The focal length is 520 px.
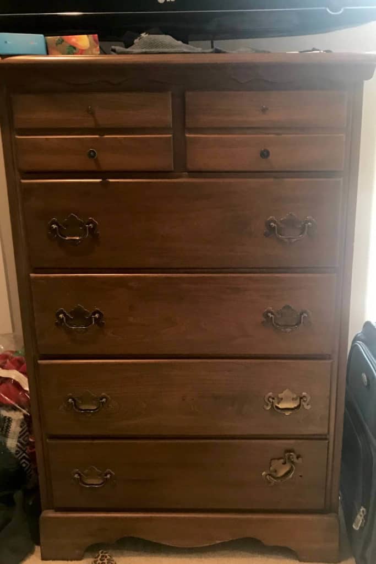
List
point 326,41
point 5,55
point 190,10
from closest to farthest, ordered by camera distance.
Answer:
1. point 5,55
2. point 190,10
3. point 326,41

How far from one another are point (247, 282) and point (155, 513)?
0.66 meters

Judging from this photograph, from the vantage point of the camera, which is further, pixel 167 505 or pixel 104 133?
pixel 167 505

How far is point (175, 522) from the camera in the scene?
133cm

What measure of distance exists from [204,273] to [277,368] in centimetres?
29

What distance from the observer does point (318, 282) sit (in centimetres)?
117

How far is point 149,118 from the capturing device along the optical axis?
1095 mm

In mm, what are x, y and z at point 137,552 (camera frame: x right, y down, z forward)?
(-135, 729, 1394)

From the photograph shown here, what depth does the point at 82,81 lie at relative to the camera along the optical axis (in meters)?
1.08

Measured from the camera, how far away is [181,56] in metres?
1.05

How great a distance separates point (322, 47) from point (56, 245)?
102 centimetres

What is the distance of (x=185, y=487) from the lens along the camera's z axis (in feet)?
4.29

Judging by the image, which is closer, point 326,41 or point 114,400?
point 114,400

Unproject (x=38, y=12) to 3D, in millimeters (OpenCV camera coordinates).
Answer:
(-373, -670, 1285)

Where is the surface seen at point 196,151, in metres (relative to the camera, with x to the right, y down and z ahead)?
(0.02, -0.28, 1.11)

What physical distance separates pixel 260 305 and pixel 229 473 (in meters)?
0.44

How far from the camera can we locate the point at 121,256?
117 centimetres

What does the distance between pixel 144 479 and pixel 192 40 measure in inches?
47.6

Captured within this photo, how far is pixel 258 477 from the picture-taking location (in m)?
1.29

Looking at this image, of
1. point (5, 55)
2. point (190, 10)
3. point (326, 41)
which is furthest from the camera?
point (326, 41)

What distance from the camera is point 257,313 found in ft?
3.90

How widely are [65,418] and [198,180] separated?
0.66m

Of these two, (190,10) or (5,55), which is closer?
(5,55)
